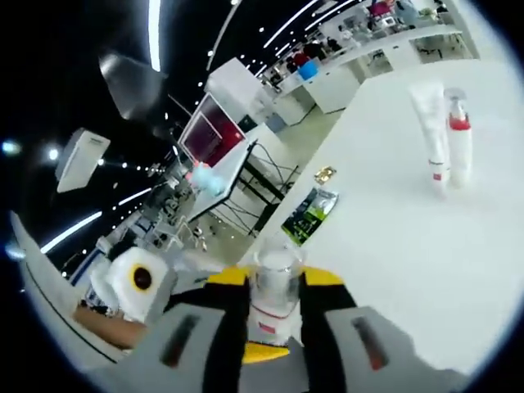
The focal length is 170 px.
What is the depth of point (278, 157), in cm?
213.2
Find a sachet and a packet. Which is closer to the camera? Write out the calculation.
Sachet: at (309, 214), depth ≈ 41.9 cm
Packet: at (325, 173), depth ≈ 48.7 cm
Compare the depths: 41.9 < 48.7
Closer: sachet
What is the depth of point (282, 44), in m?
4.09
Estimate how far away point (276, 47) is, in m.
4.19
